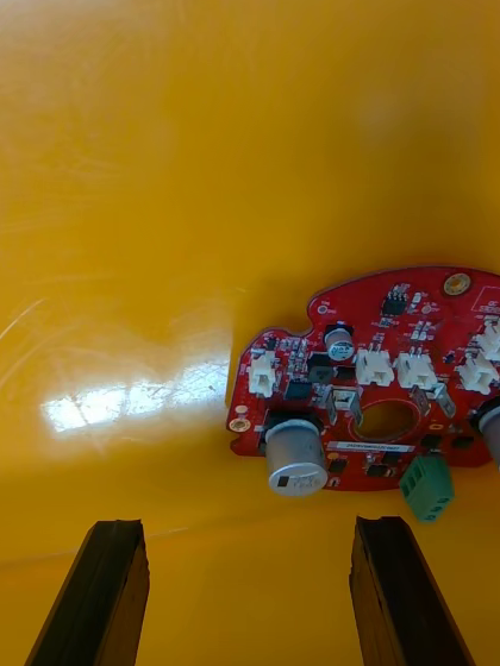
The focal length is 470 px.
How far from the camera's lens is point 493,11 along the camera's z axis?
91mm

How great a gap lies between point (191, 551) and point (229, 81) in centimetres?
14.2

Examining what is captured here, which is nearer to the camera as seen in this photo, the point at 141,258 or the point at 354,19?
the point at 354,19

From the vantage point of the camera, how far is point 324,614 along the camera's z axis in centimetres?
13.9

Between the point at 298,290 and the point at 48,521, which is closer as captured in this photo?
the point at 298,290

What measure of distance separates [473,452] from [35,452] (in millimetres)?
136

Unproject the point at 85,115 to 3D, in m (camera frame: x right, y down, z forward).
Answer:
(-0.035, -0.046, 0.096)

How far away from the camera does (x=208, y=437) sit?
0.144 m

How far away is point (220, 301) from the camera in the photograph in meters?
0.121

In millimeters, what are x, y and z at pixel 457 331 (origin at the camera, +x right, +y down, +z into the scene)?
(51, 0, 115)

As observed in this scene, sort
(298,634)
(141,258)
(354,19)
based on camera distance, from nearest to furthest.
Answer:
(354,19), (141,258), (298,634)

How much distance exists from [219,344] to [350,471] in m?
0.064

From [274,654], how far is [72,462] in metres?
0.081

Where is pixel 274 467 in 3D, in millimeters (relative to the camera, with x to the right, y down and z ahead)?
(6, 35, 124)

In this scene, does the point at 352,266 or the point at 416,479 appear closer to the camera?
the point at 352,266

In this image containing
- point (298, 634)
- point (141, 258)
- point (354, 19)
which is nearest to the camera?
point (354, 19)

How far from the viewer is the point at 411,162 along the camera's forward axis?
4.18 inches

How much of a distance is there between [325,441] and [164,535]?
0.068m

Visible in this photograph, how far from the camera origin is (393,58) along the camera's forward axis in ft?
0.311

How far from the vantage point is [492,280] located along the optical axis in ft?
0.350

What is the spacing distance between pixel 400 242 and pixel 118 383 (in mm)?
85

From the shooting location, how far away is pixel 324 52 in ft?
0.306

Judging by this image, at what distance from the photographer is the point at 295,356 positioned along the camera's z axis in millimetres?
118
